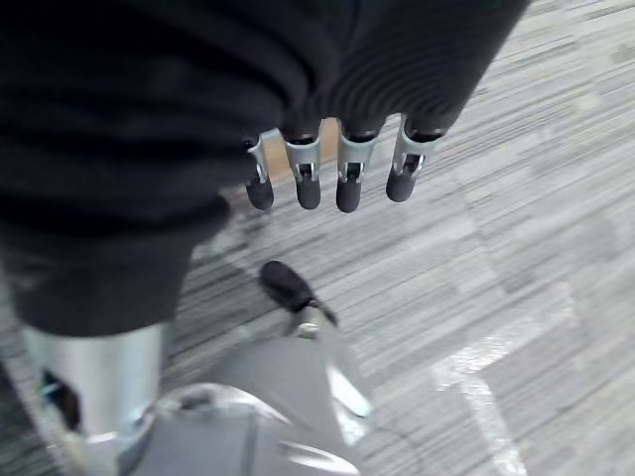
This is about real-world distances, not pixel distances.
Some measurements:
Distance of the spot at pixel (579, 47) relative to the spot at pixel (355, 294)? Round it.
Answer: Roughly 0.71 m
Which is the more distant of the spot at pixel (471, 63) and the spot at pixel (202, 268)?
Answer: The spot at pixel (202, 268)
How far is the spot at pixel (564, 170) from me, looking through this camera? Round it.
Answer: Roughly 0.65 m
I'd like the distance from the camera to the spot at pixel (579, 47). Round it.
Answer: Roughly 0.66 m
